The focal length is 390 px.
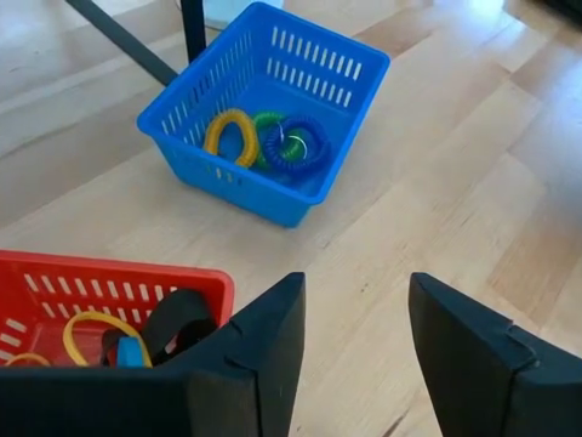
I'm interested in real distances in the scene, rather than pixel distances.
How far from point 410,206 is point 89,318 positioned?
0.217 metres

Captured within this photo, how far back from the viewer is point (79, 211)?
254 mm

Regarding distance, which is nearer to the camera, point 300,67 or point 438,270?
point 438,270

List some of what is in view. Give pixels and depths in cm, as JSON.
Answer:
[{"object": "red basket", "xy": [74, 304], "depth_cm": 20.1}]

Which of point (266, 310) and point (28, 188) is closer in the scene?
point (266, 310)

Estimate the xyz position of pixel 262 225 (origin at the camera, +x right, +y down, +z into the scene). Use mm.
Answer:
(-19, 4, 265)

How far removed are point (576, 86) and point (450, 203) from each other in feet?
0.850

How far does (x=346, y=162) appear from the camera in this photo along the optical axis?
305 mm

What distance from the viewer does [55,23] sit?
1.118ft

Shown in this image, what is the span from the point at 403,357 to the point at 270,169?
0.152 m

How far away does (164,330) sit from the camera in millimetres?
178

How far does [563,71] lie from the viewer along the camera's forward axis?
1.380 feet

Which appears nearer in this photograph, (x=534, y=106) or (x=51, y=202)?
(x=51, y=202)

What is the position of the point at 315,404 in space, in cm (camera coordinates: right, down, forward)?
(1.4, 10.1, 21.1)

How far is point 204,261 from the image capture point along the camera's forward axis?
247mm

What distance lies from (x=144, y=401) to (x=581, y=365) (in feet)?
0.203

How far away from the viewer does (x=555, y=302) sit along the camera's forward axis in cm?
26.2

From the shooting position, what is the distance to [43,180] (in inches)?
10.33
